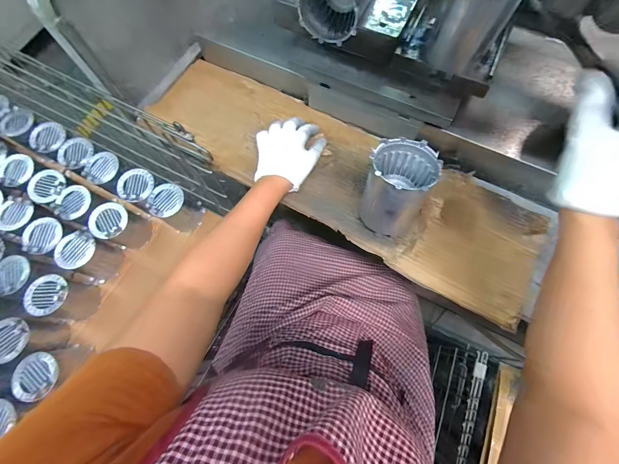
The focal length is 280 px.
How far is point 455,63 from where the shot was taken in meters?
0.421

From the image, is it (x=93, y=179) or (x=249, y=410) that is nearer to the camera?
(x=249, y=410)

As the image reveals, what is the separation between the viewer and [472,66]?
418 mm

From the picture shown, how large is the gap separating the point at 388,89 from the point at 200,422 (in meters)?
0.491

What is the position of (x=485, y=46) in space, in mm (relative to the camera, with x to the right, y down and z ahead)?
(246, -260, 396)

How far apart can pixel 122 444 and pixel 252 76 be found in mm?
596

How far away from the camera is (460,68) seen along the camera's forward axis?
42.4cm

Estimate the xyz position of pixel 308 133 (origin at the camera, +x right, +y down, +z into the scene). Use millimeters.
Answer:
(-2, -170, 489)

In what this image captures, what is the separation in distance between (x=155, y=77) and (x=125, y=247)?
43.4 centimetres

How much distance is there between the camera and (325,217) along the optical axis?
48.5cm

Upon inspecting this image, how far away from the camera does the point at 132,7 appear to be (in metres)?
0.467

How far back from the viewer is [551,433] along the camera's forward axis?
26.6 centimetres

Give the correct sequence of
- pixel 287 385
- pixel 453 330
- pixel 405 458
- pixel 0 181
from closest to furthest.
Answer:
pixel 405 458, pixel 287 385, pixel 0 181, pixel 453 330

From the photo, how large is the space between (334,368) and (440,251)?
9.93 inches

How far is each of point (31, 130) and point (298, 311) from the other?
837 mm

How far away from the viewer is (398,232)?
45.7 cm

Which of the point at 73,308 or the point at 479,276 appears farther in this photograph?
the point at 73,308

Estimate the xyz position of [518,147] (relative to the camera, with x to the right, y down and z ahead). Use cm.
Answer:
(35.2, -14.3, 47.7)

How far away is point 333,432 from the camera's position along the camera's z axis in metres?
0.212

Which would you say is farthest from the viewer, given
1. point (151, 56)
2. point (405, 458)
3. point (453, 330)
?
point (453, 330)

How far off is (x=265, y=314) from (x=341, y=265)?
0.701 feet

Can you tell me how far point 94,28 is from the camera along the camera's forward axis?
42.4 centimetres

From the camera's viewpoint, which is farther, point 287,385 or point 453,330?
point 453,330
